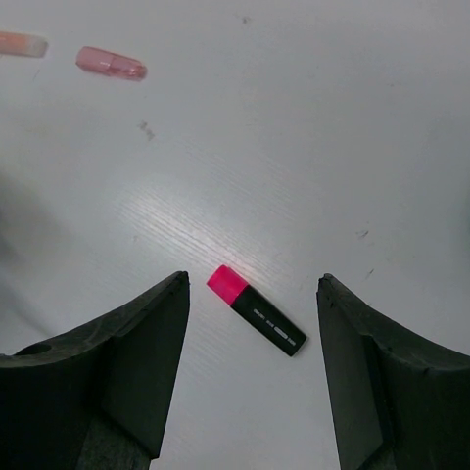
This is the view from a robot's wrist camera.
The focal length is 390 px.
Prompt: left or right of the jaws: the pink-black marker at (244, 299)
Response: left

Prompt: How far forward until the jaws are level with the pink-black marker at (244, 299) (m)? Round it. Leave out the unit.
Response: 0.10

